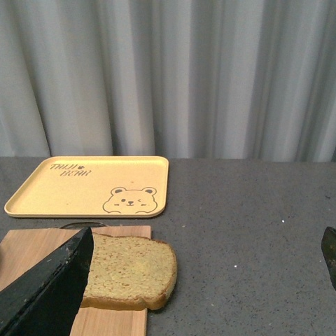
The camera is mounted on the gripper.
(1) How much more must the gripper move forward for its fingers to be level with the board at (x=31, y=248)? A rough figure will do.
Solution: 24 cm
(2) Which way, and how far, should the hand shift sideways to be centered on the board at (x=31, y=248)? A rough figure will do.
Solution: 24 cm to the left
